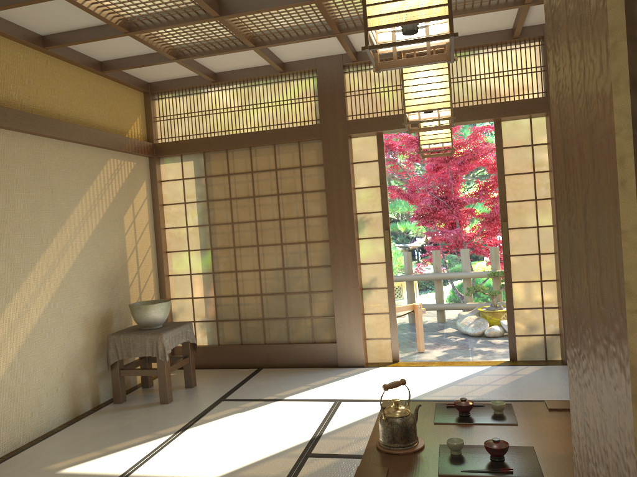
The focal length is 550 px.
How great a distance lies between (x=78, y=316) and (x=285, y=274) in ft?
6.37

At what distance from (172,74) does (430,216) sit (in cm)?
438

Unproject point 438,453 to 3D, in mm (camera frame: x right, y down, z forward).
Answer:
(523, 942, 2411)

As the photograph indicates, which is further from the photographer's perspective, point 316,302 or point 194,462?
point 316,302

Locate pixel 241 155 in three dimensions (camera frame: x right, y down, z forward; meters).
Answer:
(-0.79, -0.84, 5.60)

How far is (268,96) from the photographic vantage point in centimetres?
551

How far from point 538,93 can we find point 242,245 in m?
3.14

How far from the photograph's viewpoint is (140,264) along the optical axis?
547 centimetres

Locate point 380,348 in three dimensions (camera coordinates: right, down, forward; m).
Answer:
(0.61, 1.09, 5.45)

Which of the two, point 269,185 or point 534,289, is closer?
point 534,289

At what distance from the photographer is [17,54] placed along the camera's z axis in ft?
13.3

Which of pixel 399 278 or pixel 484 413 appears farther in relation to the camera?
pixel 399 278

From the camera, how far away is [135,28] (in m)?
4.05

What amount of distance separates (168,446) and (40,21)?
3119 mm

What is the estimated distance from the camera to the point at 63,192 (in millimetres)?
4448

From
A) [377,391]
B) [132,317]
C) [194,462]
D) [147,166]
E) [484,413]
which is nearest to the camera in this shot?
[484,413]

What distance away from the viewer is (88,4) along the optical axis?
3597 millimetres

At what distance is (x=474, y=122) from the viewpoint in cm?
507

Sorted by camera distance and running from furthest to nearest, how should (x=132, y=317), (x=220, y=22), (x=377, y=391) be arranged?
(x=132, y=317) > (x=377, y=391) > (x=220, y=22)

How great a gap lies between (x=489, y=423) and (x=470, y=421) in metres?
0.09

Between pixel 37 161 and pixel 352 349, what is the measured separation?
3170 millimetres

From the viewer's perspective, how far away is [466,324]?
6.88m

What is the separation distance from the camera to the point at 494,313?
692cm
